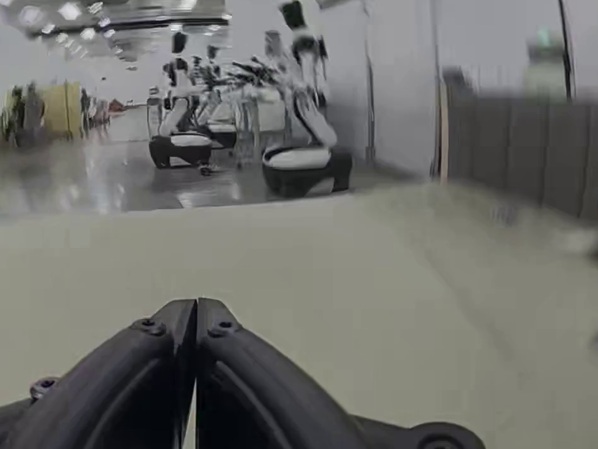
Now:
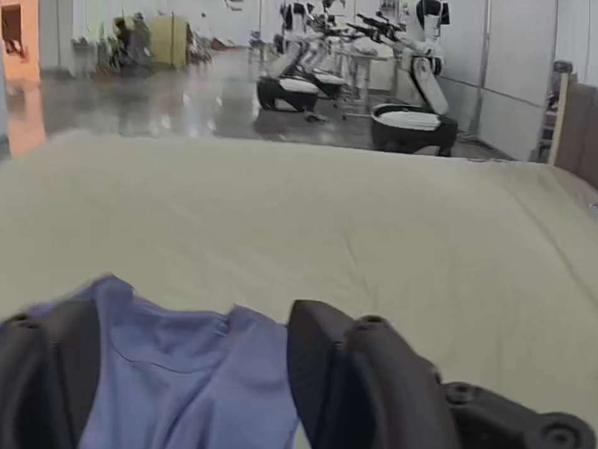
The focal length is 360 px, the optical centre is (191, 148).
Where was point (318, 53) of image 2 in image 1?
[209, 104]
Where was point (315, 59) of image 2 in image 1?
[206, 111]
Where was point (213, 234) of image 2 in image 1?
[46, 331]
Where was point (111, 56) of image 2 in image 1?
[7, 130]
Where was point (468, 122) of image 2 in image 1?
[363, 148]
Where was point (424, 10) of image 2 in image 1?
[299, 48]
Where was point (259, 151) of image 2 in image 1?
[119, 226]
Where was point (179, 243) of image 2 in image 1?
[10, 343]
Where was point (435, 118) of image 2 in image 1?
[326, 153]
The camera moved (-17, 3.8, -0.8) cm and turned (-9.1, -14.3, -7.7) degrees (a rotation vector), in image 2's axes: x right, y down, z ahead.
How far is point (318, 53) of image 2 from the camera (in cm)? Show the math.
Match in image 1: (209, 104)
Lens distortion: too large to triangulate
Estimated depth ≈ 500.5 cm
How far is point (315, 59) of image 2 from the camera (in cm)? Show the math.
Match in image 1: (206, 111)
Lens distortion: too large to triangulate
Estimated depth ≈ 511.7 cm
